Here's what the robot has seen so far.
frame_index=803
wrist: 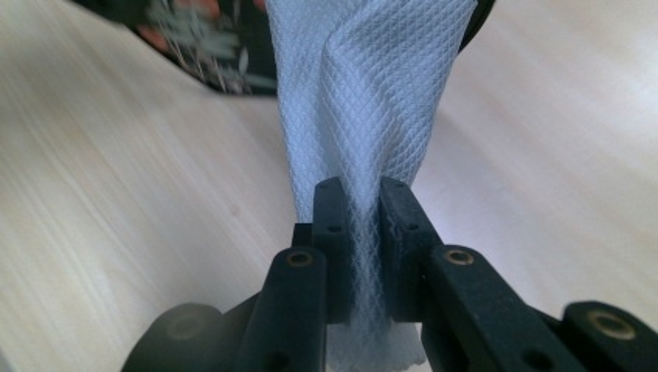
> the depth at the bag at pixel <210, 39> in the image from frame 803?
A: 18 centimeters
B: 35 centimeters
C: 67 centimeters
A
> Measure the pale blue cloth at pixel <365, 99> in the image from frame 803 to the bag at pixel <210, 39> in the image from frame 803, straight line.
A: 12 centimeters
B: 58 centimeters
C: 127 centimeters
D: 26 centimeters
A
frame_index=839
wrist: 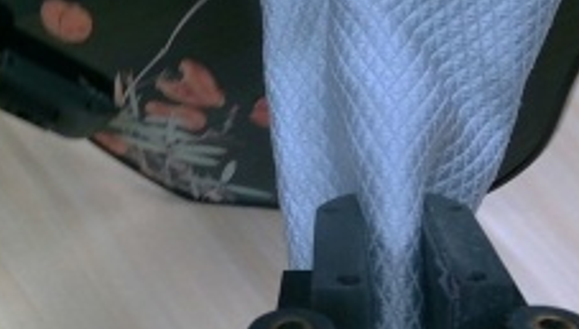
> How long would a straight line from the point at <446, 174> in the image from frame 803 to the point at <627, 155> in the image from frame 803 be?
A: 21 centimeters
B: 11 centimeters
B
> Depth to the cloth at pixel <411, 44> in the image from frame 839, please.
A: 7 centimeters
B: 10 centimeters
B
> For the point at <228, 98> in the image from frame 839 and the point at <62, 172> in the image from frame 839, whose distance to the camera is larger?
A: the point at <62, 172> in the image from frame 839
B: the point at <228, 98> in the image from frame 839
A
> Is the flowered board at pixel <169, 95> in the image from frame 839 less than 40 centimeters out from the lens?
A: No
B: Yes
B
